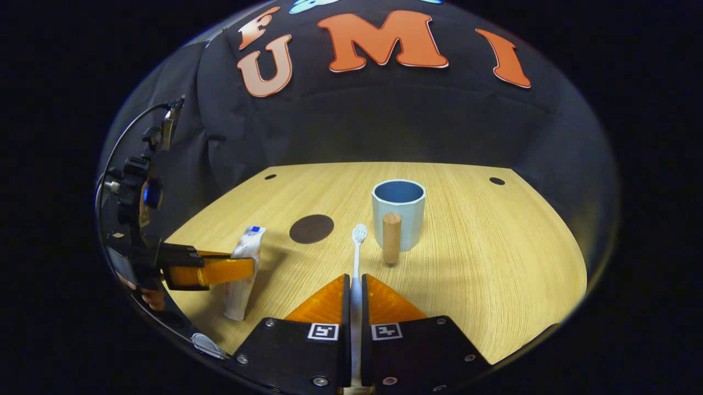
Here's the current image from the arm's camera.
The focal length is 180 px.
Estimate how far from the lens the surface at (283, 123) is. Answer in m. 0.574
Find the cup and give the pixel. (401, 209)
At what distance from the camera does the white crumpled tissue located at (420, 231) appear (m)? No white crumpled tissue visible
